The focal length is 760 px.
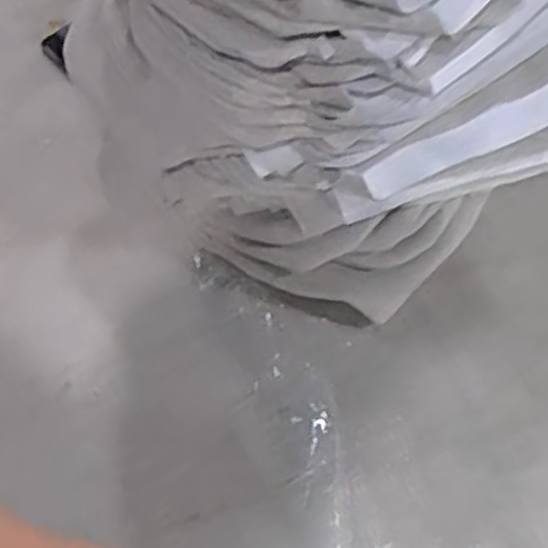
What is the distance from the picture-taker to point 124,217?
2.468 ft

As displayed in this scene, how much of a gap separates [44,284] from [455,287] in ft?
1.28

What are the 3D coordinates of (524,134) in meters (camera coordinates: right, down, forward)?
(0.212, -0.121, 0.656)

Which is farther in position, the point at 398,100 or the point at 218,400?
the point at 218,400

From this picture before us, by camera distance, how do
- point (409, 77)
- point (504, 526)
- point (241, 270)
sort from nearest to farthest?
point (409, 77) → point (504, 526) → point (241, 270)

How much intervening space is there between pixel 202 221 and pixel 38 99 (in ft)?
0.96

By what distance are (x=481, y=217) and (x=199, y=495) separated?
0.38 metres

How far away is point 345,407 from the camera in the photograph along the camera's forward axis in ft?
2.23

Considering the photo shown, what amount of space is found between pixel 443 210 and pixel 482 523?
26.6cm

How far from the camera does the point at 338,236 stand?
661mm

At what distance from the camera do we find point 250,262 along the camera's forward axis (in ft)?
2.29

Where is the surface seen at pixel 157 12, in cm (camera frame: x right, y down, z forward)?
(-9.3, -21.0, 58.1)

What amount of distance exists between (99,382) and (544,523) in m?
0.38

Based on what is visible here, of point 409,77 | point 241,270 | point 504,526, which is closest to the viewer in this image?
point 409,77

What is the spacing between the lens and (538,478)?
0.66 metres

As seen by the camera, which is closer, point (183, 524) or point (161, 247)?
point (183, 524)

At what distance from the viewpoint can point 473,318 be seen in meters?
0.74

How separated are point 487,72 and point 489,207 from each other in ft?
0.60

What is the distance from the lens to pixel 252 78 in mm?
558

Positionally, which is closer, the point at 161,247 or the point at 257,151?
the point at 257,151

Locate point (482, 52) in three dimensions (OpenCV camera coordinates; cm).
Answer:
(16.5, -17.8, 60.1)

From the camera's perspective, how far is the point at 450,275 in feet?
2.46

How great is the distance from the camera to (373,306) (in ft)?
2.33
